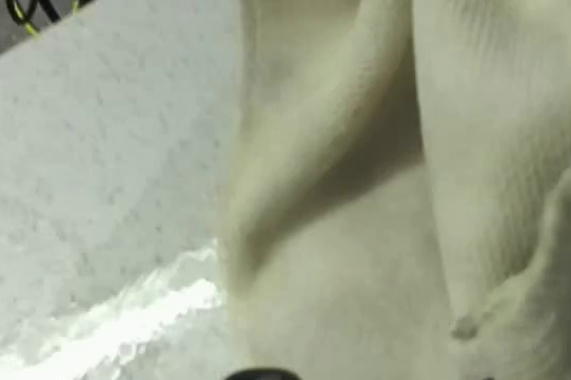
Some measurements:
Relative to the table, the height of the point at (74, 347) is zero centimetres.
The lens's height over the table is twenty-two centimetres.
